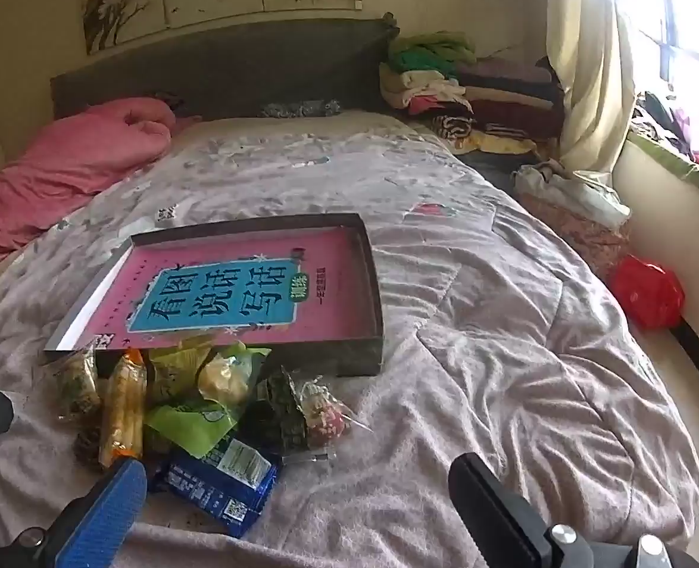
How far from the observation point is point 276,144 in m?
0.94

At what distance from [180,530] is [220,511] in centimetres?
3.5

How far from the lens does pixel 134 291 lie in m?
0.36

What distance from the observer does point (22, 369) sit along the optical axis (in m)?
0.23

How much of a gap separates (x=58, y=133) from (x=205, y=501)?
91.9cm

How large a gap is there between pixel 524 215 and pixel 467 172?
0.30 m

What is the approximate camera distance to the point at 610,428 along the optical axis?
0.731 ft

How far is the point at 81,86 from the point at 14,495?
2544mm

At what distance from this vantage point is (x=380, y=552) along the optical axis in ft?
0.52

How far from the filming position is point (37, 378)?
23.4cm

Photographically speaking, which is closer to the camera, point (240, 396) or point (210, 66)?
point (240, 396)

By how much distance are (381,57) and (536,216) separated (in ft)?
4.04

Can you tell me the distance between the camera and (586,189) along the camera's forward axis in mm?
1161

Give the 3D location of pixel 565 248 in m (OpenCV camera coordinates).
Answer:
(0.307, -0.063, 0.454)

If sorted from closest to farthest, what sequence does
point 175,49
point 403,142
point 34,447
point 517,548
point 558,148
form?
point 517,548 < point 34,447 < point 403,142 < point 558,148 < point 175,49

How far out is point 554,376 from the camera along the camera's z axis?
0.27m

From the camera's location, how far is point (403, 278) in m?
0.38

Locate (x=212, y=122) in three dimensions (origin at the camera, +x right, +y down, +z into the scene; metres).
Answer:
(-0.705, -0.920, 1.775)

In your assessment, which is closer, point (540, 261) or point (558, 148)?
point (540, 261)

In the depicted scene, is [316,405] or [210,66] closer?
[316,405]

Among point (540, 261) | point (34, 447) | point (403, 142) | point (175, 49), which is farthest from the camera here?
point (175, 49)

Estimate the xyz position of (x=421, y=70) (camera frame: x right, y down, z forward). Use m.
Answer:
(0.385, -1.071, 1.575)

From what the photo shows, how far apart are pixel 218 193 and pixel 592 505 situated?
0.69m
